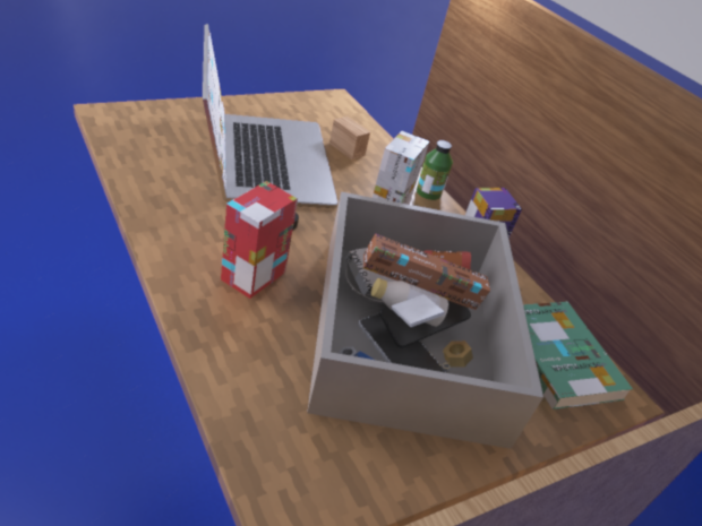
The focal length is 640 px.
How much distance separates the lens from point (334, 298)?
3.007ft

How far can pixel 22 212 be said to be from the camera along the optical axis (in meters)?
2.506

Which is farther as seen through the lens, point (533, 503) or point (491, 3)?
point (491, 3)

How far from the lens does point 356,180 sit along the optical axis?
140.3 centimetres

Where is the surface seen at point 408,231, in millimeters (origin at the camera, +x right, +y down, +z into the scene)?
(104, -58, 1166)

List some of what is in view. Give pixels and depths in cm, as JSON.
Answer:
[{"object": "block", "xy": [349, 137], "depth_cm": 145.0}, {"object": "laptop", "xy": [264, 148], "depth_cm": 140.7}, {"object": "box", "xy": [400, 169], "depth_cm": 119.5}, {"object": "bottle", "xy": [435, 172], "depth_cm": 135.7}]

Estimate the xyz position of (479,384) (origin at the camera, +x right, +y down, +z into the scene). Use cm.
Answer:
(17.0, 16.0, 84.3)

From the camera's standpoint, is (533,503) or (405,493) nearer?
(533,503)

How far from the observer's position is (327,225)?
1254 millimetres

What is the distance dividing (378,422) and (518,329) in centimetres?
25.0

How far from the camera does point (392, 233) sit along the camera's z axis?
46.10 inches

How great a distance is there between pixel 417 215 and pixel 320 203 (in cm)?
23.4

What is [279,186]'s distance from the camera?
1305mm

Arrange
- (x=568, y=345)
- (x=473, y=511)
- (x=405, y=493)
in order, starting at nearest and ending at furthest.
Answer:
(x=473, y=511) < (x=405, y=493) < (x=568, y=345)

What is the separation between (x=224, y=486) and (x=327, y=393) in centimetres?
18.2

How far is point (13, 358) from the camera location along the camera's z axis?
1965 mm

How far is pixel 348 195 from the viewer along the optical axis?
1.131 m

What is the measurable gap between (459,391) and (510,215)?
0.458 m
